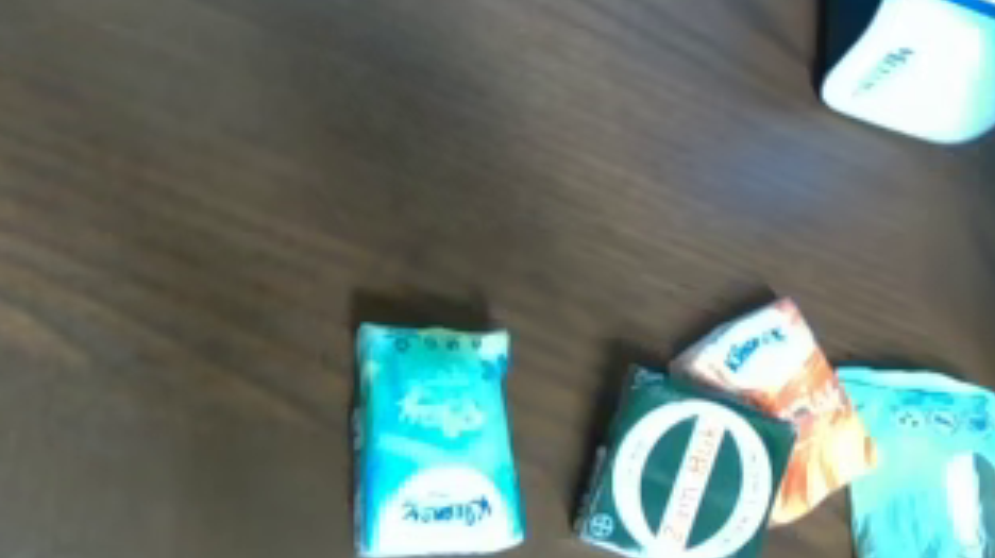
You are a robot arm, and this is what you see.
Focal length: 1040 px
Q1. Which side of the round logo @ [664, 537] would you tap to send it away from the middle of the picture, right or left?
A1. Left.

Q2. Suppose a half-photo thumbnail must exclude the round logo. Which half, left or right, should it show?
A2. Left.

